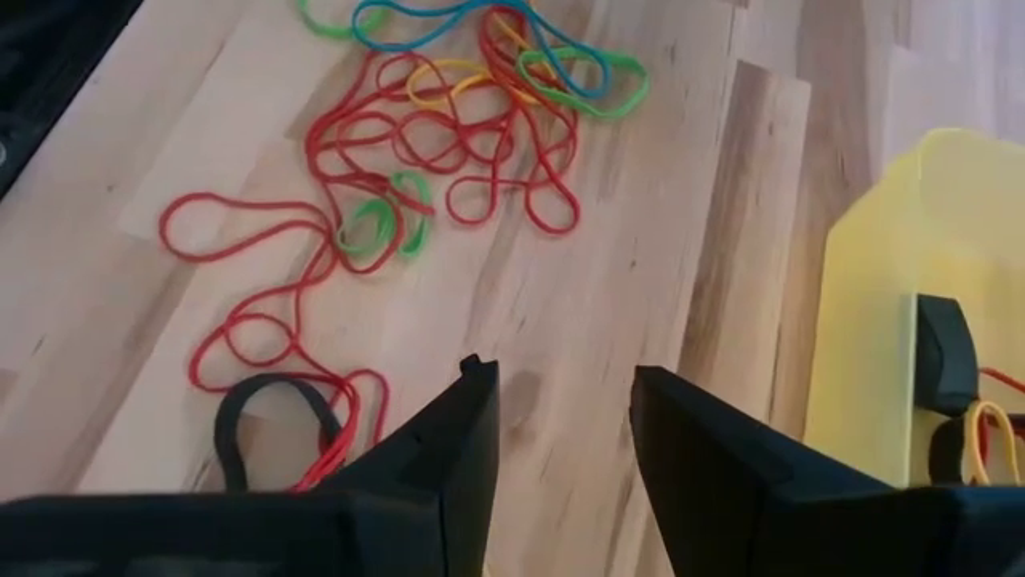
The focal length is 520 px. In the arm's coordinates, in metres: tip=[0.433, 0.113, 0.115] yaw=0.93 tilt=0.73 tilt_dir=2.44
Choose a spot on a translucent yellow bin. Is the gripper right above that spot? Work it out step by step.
Translucent yellow bin: at (945, 191)
Where the gripper would land: (533, 434)
Gap right in the picture ~ 0.183 m
Gap up in the picture ~ 0.103 m
Picture right, in the arm's axes = (cos(yaw), sin(yaw)) = (cos(0.93), sin(0.93)) = (0.598, 0.802)
Picture up, in the arm's axes = (-sin(yaw), cos(yaw)) = (-0.802, 0.598)
Move = gap right * picture right + gap up * picture up = 0.183 * (0.598, 0.802) + 0.103 * (-0.802, 0.598) = (0.027, 0.208) m
Goal = tip + move = (0.433, 0.113) + (0.027, 0.208) = (0.460, 0.321) m
Length of the move = sqrt(0.027**2 + 0.208**2) = 0.210 m
Lined up (within 0.02 m)? 0.210 >= 0.02, so no
